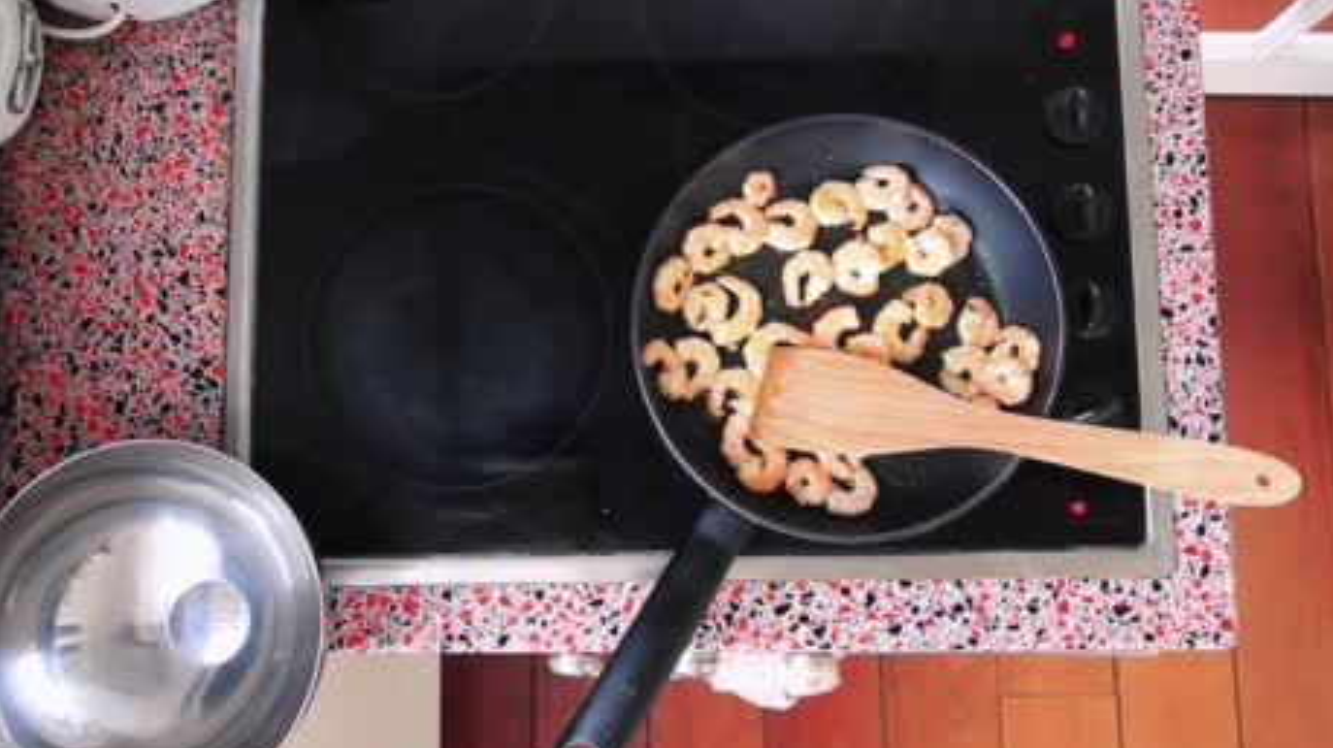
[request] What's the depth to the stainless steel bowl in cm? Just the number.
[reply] 81.7
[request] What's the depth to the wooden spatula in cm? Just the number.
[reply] 77.4
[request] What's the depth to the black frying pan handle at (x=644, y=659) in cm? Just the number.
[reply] 70.9
